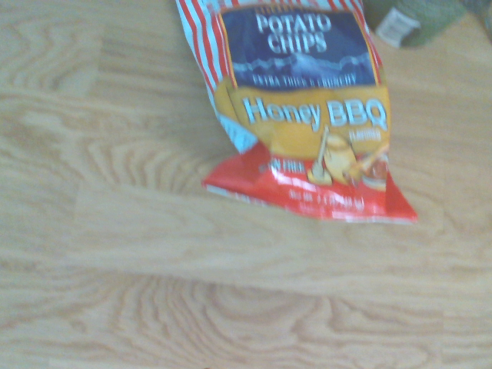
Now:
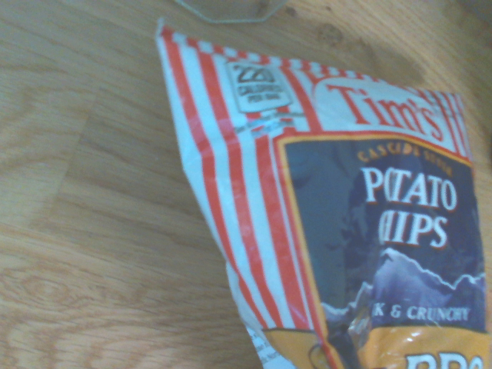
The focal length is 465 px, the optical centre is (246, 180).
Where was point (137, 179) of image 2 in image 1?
[133, 68]
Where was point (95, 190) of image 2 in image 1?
[114, 76]
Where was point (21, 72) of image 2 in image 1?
[67, 27]
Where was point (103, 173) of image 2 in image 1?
[116, 67]
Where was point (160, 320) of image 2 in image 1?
[161, 136]
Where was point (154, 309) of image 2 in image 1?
[156, 131]
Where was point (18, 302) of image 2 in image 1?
[89, 132]
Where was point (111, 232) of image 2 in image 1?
[126, 95]
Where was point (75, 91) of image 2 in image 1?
[94, 31]
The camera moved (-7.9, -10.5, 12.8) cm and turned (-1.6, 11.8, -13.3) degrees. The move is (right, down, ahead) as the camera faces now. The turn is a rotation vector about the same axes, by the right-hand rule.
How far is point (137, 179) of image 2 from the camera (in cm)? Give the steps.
Same point in image 1: (133, 68)
Lens distortion: small
Corrected for the turn = (133, 68) rotated by (1.6, -11.8, 13.3) degrees = (58, 9)
Disparity in y = 9 - 179 = -170 px
Pixels from centre = 9 - 180 = -171 px
Depth = (focal length * move down - pixels from centre * move ahead) / disparity = (465 * (-10.5) - (-171) * 12.8) / (-170) = (-4882.5 - (-2188.8)) / (-170) = -2693.7 / (-170) = 15.8 cm
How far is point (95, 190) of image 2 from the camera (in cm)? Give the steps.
Same point in image 1: (114, 76)
Lens distortion: small
Corrected for the turn = (114, 76) rotated by (1.6, -11.8, 13.3) degrees = (35, 12)
Disparity in y = 12 - 190 = -178 px
Pixels from centre = 12 - 180 = -168 px
Depth = (focal length * move down - pixels from centre * move ahead) / disparity = (465 * (-10.5) - (-168) * 12.8) / (-178) = (-4882.5 - (-2150.4)) / (-178) = -2732.1 / (-178) = 15.3 cm
